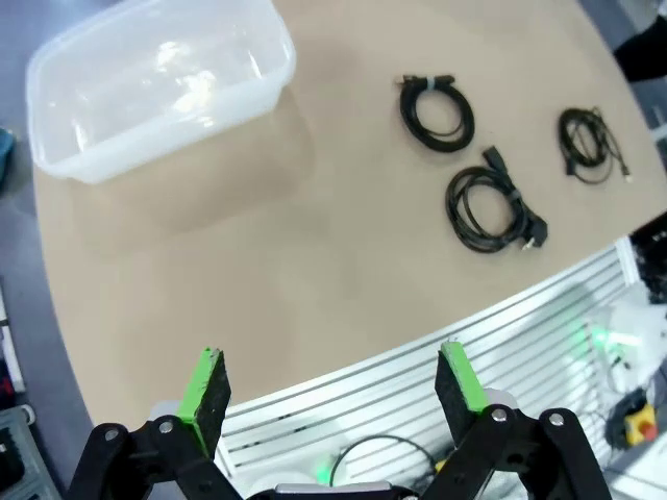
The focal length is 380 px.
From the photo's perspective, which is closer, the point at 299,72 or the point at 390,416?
the point at 299,72

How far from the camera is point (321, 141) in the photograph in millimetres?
495

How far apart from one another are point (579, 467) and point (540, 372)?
0.714m

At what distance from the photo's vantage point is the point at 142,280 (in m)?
0.439

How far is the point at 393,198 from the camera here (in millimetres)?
500

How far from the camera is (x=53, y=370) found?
1183 millimetres

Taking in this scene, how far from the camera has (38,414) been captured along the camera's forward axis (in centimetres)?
113.6

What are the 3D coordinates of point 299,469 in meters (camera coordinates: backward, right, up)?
(-0.574, -0.056, -0.360)

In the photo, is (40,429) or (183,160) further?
(40,429)

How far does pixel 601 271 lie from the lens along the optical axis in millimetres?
713

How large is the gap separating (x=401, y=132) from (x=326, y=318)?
279 mm

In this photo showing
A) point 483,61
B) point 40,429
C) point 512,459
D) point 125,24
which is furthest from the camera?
point 40,429

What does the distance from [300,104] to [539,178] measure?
393 millimetres

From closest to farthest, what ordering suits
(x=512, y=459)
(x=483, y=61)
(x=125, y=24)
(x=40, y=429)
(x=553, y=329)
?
(x=512, y=459) < (x=125, y=24) < (x=483, y=61) < (x=553, y=329) < (x=40, y=429)

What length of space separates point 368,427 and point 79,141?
638 mm

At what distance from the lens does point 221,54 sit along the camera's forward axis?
478 mm

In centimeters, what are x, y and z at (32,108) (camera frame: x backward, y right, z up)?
(-33.1, -36.7, 18.2)

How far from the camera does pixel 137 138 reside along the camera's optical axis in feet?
1.160

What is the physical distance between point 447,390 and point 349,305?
351 mm

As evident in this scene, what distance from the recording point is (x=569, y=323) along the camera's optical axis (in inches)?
26.86

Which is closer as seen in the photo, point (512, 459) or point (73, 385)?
point (512, 459)

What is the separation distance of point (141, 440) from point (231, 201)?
1.317 ft

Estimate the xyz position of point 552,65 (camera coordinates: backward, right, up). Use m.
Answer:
(-0.590, 0.435, 0.381)
